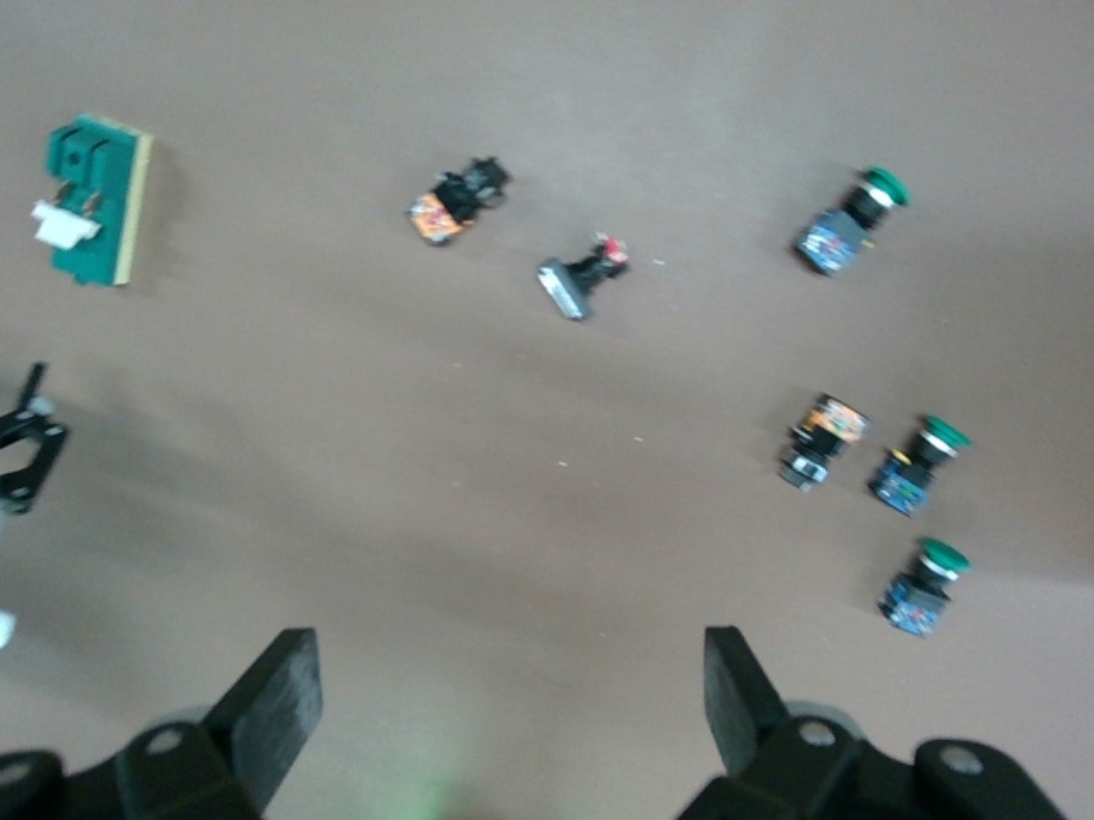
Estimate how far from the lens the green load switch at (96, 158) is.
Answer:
Around 473 millimeters.
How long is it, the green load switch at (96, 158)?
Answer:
Around 126 millimeters.
